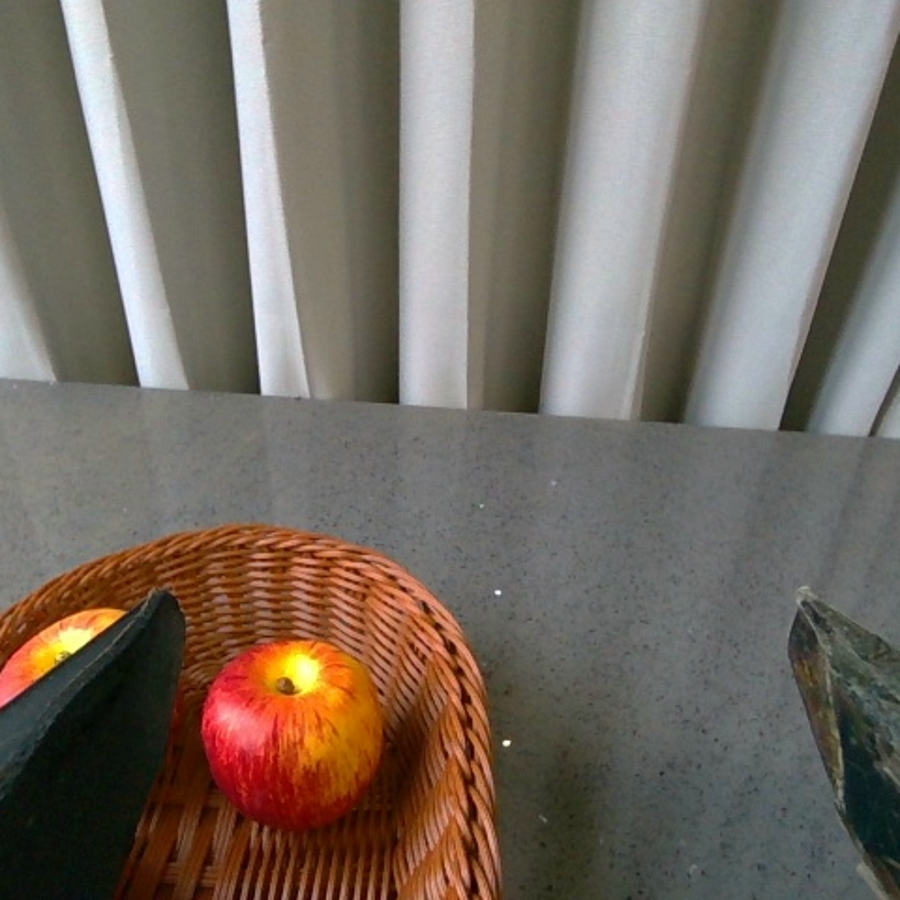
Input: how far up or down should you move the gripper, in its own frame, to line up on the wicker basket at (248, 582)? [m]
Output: down: 0.191 m
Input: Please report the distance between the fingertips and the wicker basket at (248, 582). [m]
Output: around 0.322 m
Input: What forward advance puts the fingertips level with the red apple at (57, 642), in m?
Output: around 0.166 m
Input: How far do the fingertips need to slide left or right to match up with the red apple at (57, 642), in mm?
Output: left: 165 mm
